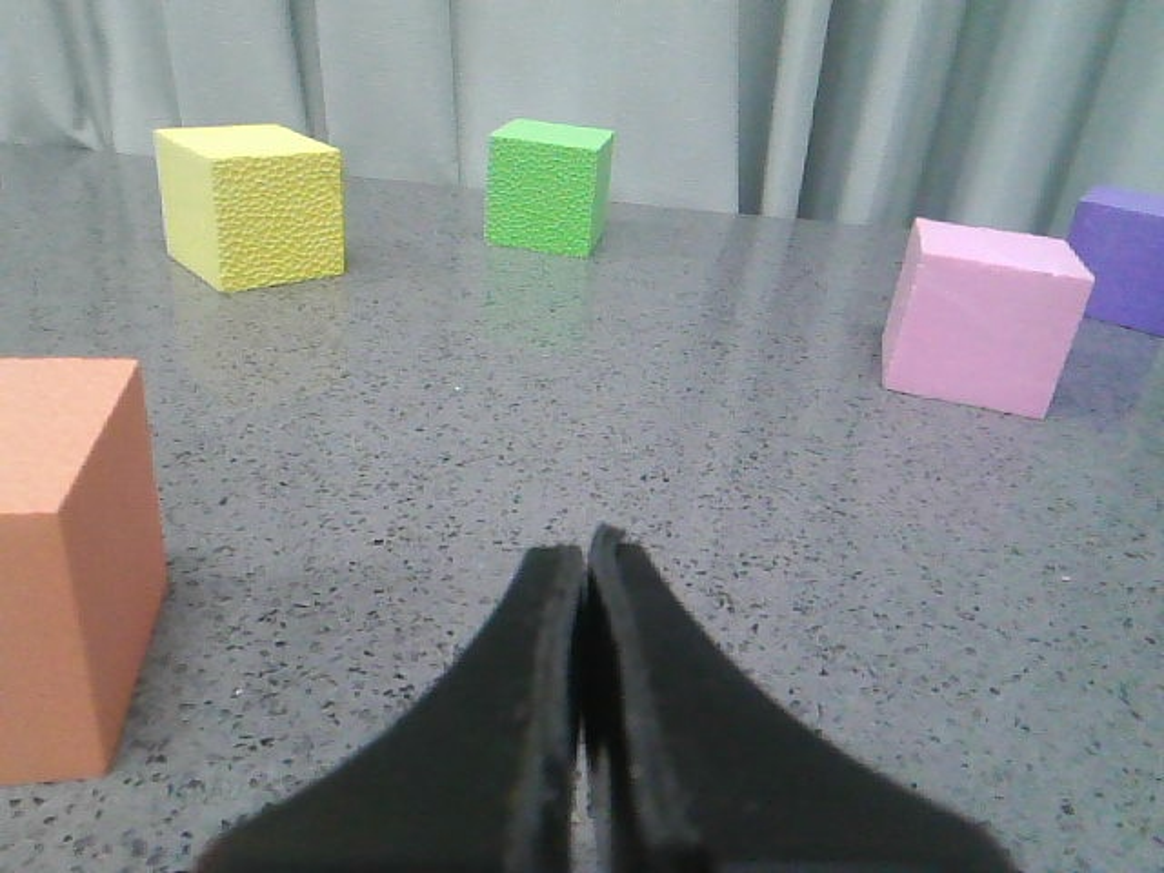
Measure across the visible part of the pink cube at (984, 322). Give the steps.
Actual size ≈ 7.5 cm
Endpoints: (969, 403), (1002, 232)
Size in pixels = √((1002 - 969)² + (403 - 232)²) = 174 px
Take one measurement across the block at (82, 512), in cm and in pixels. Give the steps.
Actual size ≈ 8.3 cm
Endpoints: (82, 361), (82, 777)
Size in pixels = 777 - 361 = 416 px
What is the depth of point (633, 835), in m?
0.071
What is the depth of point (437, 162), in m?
0.626
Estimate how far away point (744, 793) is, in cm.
6.3
